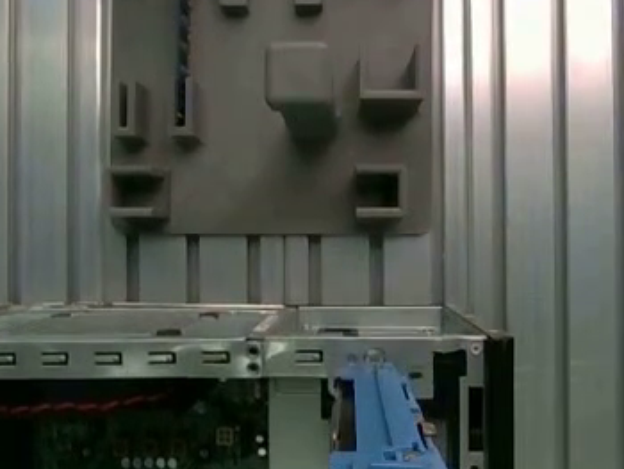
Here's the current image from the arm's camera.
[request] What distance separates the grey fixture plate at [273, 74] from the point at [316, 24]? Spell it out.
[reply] fifteen centimetres
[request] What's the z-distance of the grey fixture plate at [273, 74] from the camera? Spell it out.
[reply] thirty-two centimetres
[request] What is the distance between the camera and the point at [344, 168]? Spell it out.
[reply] forty-five centimetres
